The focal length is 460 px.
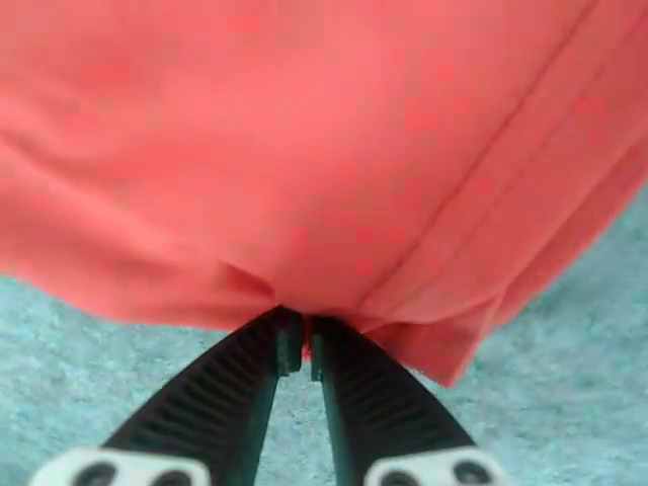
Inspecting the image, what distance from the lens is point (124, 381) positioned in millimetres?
153

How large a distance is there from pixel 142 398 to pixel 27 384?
0.154ft

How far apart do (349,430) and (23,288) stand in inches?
4.25

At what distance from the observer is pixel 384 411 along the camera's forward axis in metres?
0.090

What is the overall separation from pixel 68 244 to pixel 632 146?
127mm

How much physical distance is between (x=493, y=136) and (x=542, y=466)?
126 millimetres

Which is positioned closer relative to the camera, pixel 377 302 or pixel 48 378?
pixel 377 302

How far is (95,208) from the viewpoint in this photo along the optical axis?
4.43 inches

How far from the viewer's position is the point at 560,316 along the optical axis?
0.371 feet

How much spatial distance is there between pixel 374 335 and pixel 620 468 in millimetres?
105

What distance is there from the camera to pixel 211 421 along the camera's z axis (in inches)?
3.38

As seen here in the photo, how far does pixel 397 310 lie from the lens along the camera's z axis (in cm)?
11.6

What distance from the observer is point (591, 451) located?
0.149 meters

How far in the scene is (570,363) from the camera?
0.124 m

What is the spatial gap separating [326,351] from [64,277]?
72 mm

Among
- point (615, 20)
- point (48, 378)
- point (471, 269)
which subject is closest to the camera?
point (615, 20)

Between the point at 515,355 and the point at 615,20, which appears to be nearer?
the point at 615,20

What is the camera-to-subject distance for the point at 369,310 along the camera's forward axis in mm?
119

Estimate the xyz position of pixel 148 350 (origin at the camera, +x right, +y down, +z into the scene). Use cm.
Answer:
(-5.7, 3.3, 14.1)

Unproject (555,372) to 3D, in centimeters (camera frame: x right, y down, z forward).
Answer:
(6.1, 3.6, 12.7)

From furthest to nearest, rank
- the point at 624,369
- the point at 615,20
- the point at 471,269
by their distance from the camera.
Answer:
the point at 624,369 > the point at 471,269 > the point at 615,20

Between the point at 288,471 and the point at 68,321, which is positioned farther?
the point at 288,471

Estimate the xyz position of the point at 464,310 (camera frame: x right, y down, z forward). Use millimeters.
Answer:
(31, 16, 109)
